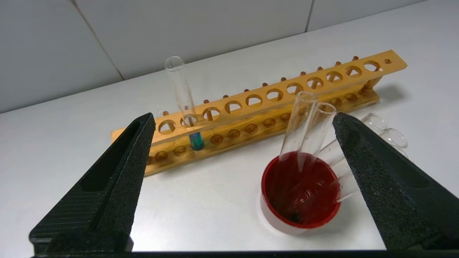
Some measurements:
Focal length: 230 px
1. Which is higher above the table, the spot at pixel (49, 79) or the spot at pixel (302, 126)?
It's the spot at pixel (302, 126).
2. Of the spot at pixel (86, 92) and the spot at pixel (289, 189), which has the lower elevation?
It's the spot at pixel (86, 92).
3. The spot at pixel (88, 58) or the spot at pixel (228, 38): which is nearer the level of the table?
It's the spot at pixel (228, 38).
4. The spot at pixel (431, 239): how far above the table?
It's 26.0 centimetres up.
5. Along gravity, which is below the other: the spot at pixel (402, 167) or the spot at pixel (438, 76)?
The spot at pixel (438, 76) is lower.
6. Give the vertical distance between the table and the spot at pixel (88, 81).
It's 1.6 centimetres up.
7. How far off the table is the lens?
It's 33.4 centimetres up.
